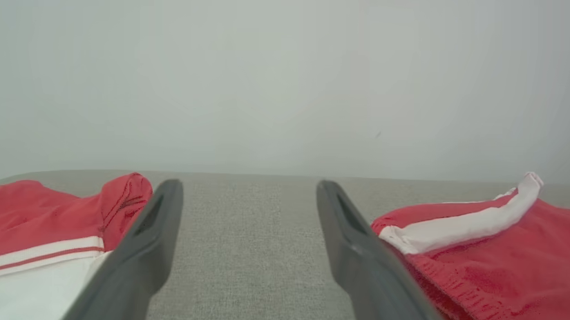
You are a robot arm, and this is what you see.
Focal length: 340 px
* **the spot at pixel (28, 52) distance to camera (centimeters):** 47
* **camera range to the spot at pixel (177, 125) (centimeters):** 56
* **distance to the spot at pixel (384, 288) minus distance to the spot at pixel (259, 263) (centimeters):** -20
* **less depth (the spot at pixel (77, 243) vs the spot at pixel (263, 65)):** spot at pixel (77, 243)
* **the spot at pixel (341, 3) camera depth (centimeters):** 51
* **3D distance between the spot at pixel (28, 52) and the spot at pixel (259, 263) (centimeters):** 50
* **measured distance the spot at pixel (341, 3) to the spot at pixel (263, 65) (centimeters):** 14
